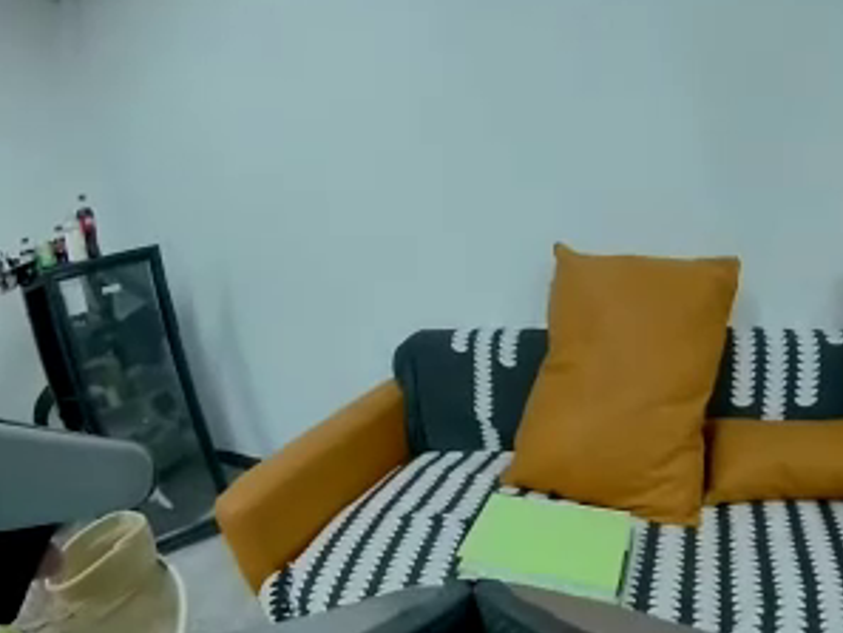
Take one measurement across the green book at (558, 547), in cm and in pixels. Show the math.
Real size ≈ 24.3 cm
Opposite edges: (472, 531), (626, 561)
Apparent size = √((626 - 472)² + (561 - 531)²) = 157 px
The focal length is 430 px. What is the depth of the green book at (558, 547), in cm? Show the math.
Distance from the camera = focal length × real size / apparent size = 430 × 24.3 / 157 = 66.6 cm
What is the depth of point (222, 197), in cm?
130.2
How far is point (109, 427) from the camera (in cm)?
114.4
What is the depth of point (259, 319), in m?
1.423
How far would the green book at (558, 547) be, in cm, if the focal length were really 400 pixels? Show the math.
Distance from the camera = focal length × real size / apparent size = 400 × 24.3 / 157 = 61.9 cm
